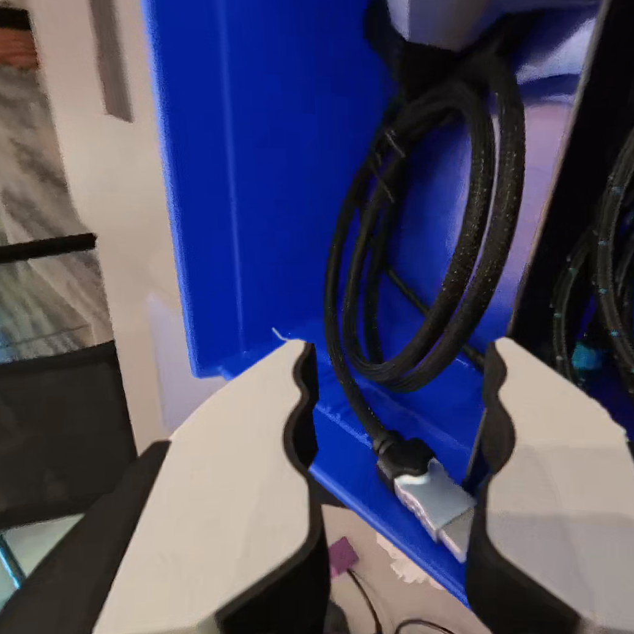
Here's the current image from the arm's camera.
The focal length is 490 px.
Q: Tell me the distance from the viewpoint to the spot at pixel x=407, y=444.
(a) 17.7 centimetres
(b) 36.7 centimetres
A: a
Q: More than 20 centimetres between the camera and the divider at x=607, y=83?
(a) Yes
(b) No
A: b
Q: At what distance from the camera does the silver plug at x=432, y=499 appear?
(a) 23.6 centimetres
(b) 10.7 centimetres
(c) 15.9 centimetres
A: c
